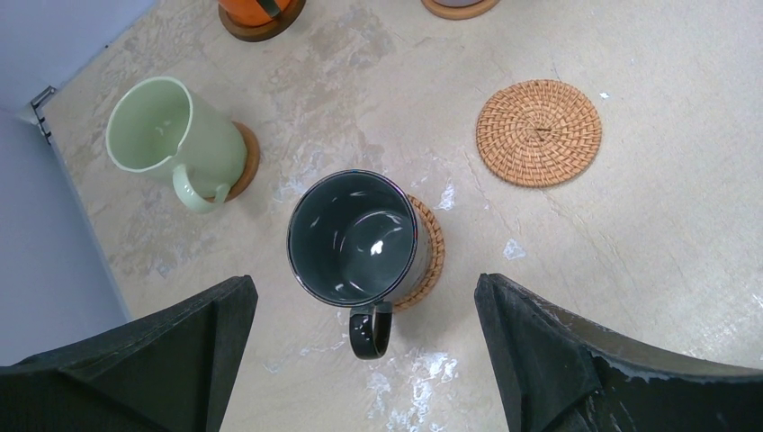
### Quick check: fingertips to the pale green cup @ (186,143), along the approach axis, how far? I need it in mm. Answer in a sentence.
Only counting the approach direction, the pale green cup @ (186,143) is forward of the fingertip plane by 172mm.

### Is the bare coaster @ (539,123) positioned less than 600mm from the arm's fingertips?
yes

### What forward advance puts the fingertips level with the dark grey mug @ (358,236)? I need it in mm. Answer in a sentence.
Depth-wise, along the approach, the dark grey mug @ (358,236) lies in front of the fingers by 133mm.

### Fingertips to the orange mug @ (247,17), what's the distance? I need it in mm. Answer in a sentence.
Measured at the fingertips, my distance to the orange mug @ (247,17) is 379mm.

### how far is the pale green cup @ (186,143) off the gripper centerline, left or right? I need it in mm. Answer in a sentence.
The lateral move that lines the hand up with the pale green cup @ (186,143) is 154mm to the left.

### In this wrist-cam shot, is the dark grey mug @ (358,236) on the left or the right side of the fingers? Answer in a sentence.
In this image, the dark grey mug @ (358,236) sits on the gripper's left.

